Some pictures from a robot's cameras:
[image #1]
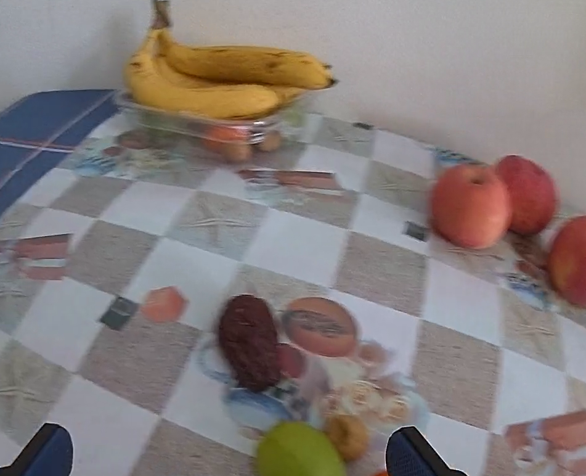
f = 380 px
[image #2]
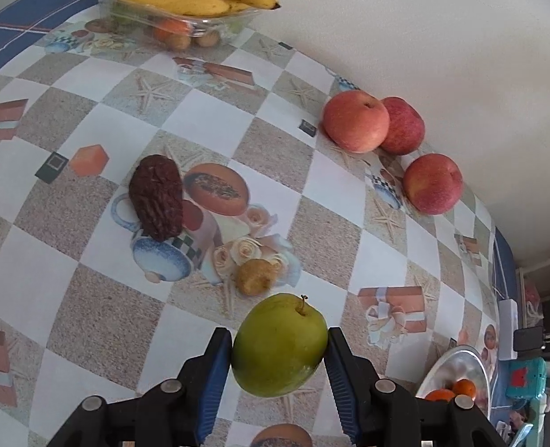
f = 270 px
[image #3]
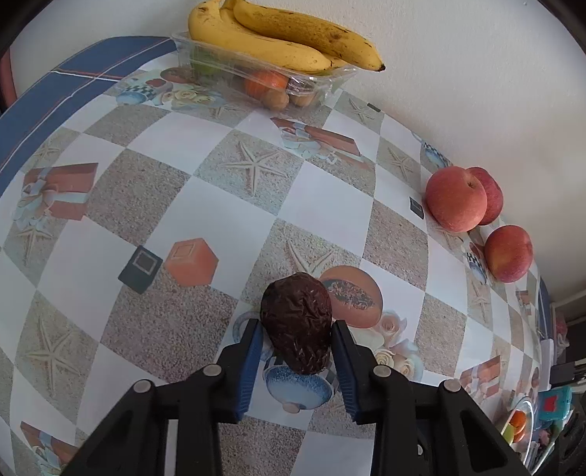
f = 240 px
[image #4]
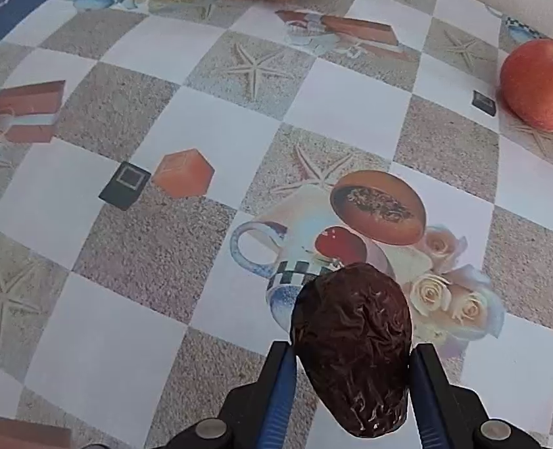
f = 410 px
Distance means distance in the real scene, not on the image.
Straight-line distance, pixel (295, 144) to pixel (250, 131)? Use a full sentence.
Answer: Measured point to point, pixel (295, 144) and pixel (250, 131) are 2.6 cm apart.
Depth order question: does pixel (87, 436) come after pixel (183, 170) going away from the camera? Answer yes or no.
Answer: no
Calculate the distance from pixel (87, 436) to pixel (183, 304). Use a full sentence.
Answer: The real-world distance between pixel (87, 436) and pixel (183, 304) is approximately 7.8 cm.
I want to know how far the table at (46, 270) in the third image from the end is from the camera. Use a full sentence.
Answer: The table at (46, 270) in the third image from the end sits 13.0 cm from the camera.
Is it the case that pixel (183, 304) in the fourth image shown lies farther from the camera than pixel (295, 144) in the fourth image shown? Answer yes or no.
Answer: no
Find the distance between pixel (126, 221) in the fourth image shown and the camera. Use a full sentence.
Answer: In camera coordinates, pixel (126, 221) in the fourth image shown has a depth of 19.3 cm.
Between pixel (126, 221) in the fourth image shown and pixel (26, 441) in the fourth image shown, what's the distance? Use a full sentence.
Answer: Going straight from pixel (126, 221) in the fourth image shown to pixel (26, 441) in the fourth image shown covers 12.0 cm.
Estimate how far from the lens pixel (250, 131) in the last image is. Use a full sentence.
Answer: The camera sees pixel (250, 131) in the last image at a depth of 22.2 cm.
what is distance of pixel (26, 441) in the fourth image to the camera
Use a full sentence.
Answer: The camera is separated from pixel (26, 441) in the fourth image by 14.3 cm.
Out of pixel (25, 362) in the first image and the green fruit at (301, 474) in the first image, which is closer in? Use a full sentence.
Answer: Of the two, pixel (25, 362) in the first image and the green fruit at (301, 474) in the first image, the one nearest the camera is the green fruit at (301, 474) in the first image.
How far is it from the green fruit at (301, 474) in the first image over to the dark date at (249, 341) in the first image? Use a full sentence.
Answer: Going straight from the green fruit at (301, 474) in the first image to the dark date at (249, 341) in the first image covers 7.8 cm.
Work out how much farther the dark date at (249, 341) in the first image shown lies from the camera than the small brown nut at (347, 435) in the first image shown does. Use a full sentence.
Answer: The depth of the dark date at (249, 341) in the first image shown exceeds that of the small brown nut at (347, 435) in the first image shown by 2.7 cm.
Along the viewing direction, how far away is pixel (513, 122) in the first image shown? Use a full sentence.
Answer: The camera's distance to pixel (513, 122) in the first image shown comes out to 36.5 cm.
